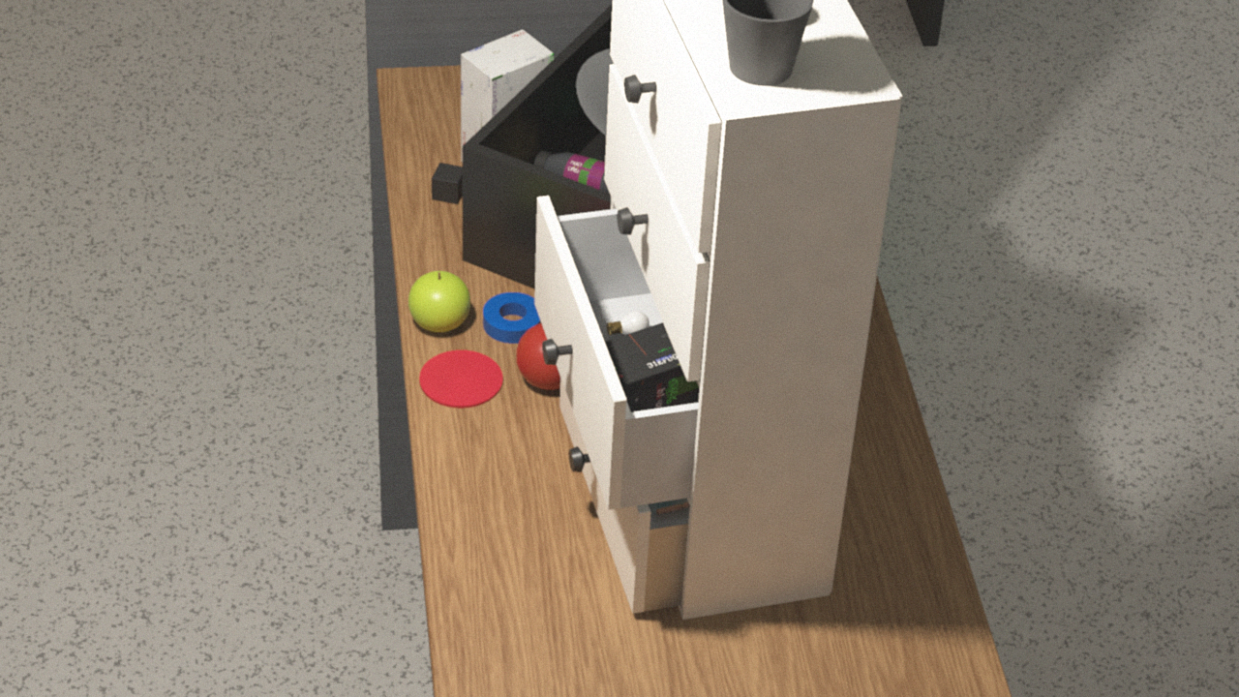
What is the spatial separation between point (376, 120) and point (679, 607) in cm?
107.7

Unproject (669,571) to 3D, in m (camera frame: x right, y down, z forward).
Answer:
(0.050, 0.226, 2.511)

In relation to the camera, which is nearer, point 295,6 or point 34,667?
point 34,667

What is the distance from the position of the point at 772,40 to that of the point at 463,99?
97.4cm

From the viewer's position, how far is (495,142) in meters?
2.90

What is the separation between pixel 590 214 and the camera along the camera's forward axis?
2587 mm

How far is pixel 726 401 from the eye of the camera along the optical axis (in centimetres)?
235.3

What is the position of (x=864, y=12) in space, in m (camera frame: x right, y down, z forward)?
(0.501, -0.686, 5.057)

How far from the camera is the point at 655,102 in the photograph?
91.02 inches

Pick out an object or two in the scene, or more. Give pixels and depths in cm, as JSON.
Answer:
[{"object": "bulb", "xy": [628, 323], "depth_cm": 260.2}, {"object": "cup", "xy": [764, 38], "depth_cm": 212.5}]

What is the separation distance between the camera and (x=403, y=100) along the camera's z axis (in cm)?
320.6

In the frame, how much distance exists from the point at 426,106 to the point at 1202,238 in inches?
74.15

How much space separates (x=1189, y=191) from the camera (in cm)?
464.7

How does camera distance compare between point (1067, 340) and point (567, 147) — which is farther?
point (1067, 340)

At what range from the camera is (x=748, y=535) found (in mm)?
2487

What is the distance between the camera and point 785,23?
211.5 centimetres

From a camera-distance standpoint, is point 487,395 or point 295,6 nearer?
point 487,395

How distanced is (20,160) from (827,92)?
2729 mm
